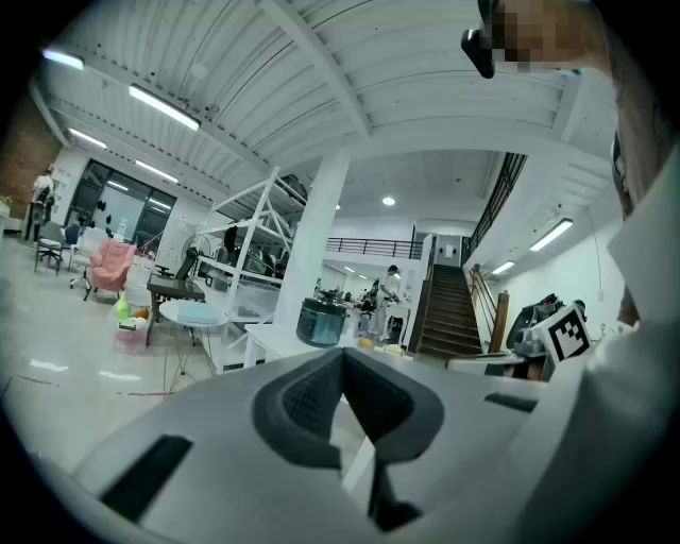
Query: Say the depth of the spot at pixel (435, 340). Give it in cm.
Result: 267.0 cm
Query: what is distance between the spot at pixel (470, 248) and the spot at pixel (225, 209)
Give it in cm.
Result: 743.0 cm
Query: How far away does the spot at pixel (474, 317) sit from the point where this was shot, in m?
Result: 2.994 m
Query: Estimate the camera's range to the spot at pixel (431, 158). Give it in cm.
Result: 401.0 cm
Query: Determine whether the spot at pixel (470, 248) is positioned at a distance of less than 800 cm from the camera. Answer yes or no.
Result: yes
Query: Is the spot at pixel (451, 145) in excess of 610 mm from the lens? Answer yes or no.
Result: yes
